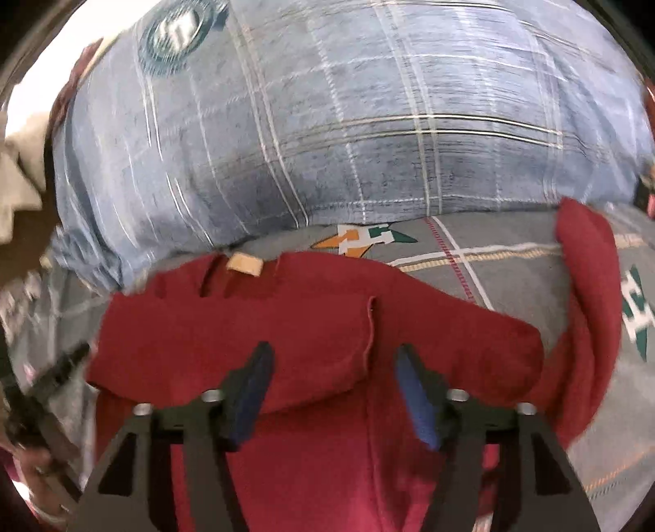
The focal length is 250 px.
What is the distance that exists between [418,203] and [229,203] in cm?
22.4

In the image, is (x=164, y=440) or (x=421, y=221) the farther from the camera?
(x=421, y=221)

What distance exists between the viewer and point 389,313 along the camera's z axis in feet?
0.494

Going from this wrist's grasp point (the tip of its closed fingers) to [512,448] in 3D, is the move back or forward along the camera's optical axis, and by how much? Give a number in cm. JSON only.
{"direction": "back", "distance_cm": 8.2}

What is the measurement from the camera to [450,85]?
0.172 m

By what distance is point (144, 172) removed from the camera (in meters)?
0.284

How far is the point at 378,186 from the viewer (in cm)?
25.4

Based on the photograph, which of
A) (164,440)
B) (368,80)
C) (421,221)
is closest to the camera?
(164,440)

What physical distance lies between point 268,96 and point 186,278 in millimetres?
236

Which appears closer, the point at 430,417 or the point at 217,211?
the point at 430,417

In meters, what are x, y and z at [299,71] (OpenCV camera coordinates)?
(-0.035, -0.221, 0.193)

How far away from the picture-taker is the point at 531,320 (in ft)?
0.442

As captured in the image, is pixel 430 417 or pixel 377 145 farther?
pixel 377 145

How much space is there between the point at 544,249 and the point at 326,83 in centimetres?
27.0

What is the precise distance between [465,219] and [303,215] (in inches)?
7.26

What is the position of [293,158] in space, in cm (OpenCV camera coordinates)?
(-4.2, -13.5, 24.9)

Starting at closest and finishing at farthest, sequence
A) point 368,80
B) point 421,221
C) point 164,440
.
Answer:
point 164,440 < point 368,80 < point 421,221

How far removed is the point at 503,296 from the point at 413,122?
184mm

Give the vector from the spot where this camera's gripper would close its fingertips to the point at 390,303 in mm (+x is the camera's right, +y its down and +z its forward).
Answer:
(36, -23, 29)

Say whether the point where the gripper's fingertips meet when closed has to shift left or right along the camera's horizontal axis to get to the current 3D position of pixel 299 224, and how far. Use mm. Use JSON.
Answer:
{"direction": "left", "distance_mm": 42}

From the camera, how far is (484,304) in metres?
0.159

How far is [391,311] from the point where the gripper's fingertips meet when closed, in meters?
0.046

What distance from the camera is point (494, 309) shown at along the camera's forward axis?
0.153 m

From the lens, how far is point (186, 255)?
338mm

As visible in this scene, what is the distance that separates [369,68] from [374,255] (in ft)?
0.639

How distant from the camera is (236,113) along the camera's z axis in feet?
0.745

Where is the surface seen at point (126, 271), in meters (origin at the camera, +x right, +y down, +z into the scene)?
(-0.414, -0.023, 0.382)
